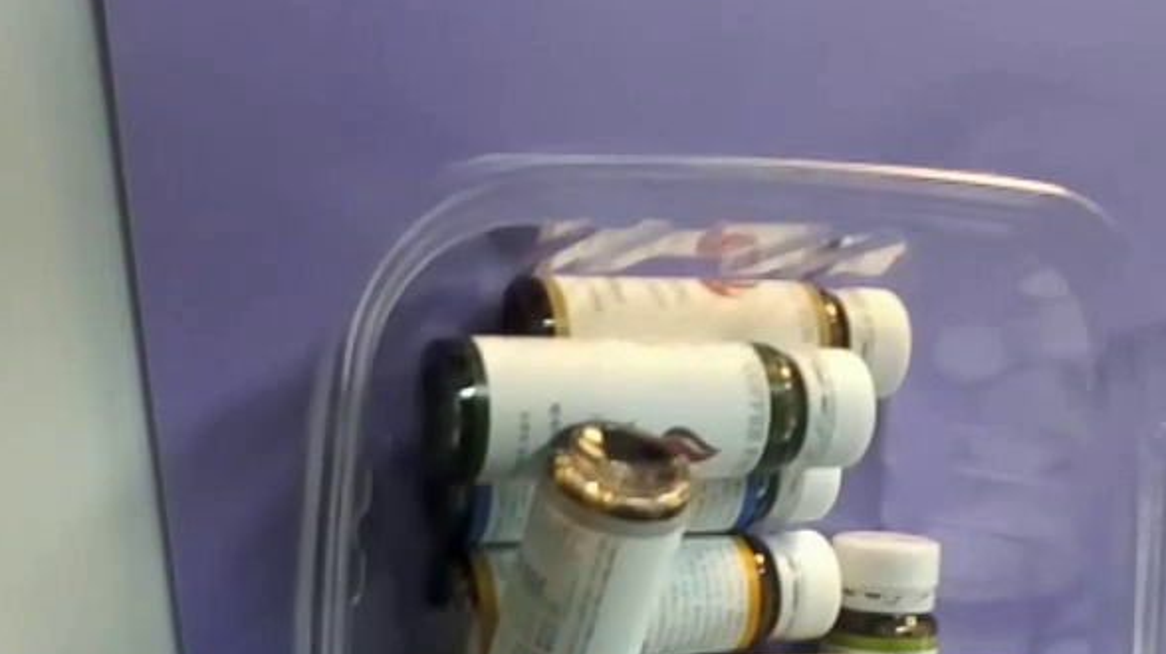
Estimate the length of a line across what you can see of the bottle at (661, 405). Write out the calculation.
Actual span ≈ 8.0 cm
Endpoints: (424, 410), (874, 402)
Span in the image = sqrt((874 - 424)^2 + (410 - 402)^2) = 450 px
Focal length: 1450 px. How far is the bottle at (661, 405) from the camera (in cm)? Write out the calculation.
Depth = focal length * actual span / span in the image = 1450 * 8.0 / 450 = 25.8 cm
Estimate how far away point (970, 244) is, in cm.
30.7
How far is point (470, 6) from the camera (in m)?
0.260
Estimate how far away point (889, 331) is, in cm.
27.9
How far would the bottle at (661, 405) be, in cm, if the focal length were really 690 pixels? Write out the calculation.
Depth = focal length * actual span / span in the image = 690 * 8.0 / 450 = 12.3 cm
